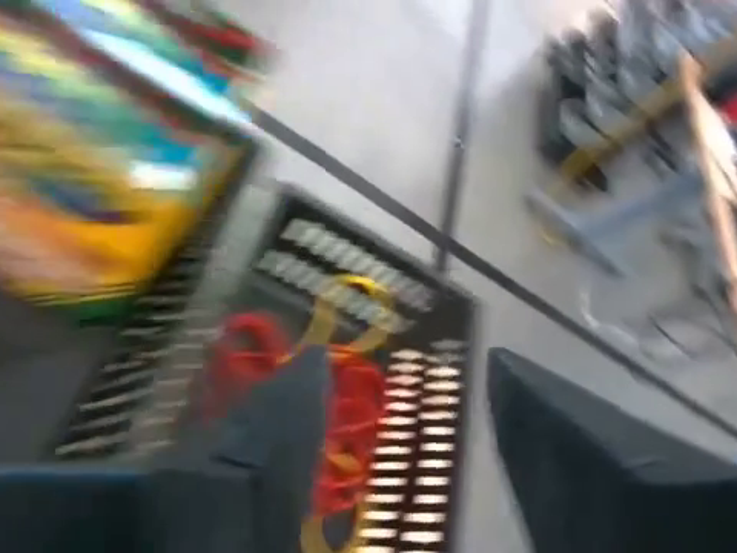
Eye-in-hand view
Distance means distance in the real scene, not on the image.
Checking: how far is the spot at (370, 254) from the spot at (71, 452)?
133 millimetres
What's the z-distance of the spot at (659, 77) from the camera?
2109 millimetres
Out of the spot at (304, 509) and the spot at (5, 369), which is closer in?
the spot at (304, 509)
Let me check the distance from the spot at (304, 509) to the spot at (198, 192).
85 millimetres
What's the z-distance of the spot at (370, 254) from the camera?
220 millimetres
